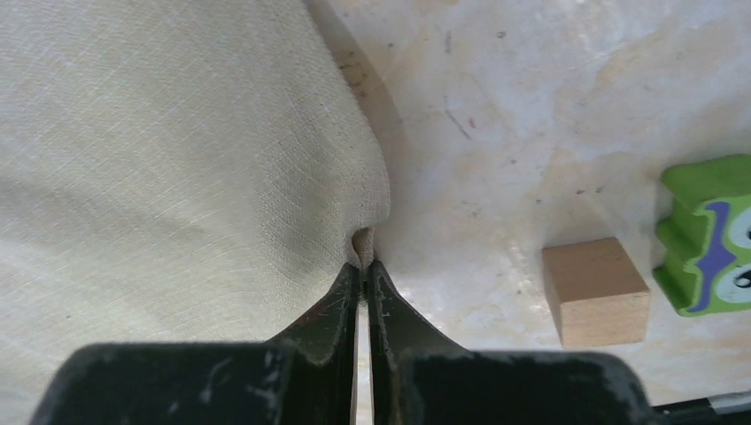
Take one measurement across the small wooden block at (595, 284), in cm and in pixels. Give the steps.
True size ≈ 3.4 cm
Opposite edges: (589, 242), (605, 344)
Apparent size = √((605 − 589)² + (344 − 242)²) = 103 px
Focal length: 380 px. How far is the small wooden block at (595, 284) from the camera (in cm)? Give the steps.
Depth = focal length × true size / apparent size = 380 × 3.4 / 103 = 12.5 cm
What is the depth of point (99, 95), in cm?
11.8
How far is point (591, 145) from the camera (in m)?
0.11
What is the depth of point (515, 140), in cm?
11.4
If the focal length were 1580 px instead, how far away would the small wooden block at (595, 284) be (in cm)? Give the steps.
Depth = focal length × true size / apparent size = 1580 × 3.4 / 103 = 52.2 cm
